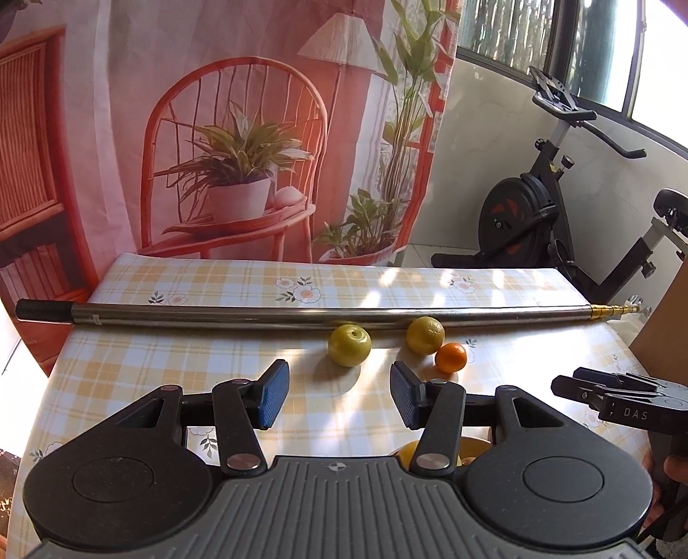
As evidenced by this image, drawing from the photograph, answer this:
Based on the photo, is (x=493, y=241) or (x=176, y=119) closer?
(x=176, y=119)

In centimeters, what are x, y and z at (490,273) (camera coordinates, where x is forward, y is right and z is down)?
(57.3, 29.5, -3.4)

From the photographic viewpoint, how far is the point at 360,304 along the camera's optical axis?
44.4cm

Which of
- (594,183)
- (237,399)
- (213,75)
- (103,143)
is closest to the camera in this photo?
(237,399)

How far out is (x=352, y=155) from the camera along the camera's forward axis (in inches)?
30.07

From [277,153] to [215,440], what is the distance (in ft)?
1.777

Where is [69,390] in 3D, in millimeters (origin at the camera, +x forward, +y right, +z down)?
(249, -295, 110)

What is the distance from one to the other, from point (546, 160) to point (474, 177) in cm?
44.9

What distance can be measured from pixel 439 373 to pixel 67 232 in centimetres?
59.2

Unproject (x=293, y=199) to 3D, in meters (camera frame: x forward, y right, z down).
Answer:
(0.709, -0.102, -0.208)

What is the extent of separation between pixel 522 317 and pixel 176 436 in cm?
48.8

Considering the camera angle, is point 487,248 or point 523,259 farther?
point 487,248

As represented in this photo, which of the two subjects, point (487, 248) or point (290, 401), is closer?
point (290, 401)

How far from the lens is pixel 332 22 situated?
47.9 cm

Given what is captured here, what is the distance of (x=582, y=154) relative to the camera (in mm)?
1036

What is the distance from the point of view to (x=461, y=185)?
4.748 ft

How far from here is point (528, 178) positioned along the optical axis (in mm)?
1109

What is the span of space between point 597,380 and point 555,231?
1.033 meters

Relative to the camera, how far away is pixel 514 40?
1.090 metres

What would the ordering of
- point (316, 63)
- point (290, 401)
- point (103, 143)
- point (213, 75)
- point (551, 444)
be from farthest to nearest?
point (316, 63) > point (213, 75) > point (103, 143) > point (290, 401) > point (551, 444)

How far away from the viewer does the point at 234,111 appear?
48.7 centimetres

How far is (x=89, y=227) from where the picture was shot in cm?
40.9

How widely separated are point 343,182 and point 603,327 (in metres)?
0.701
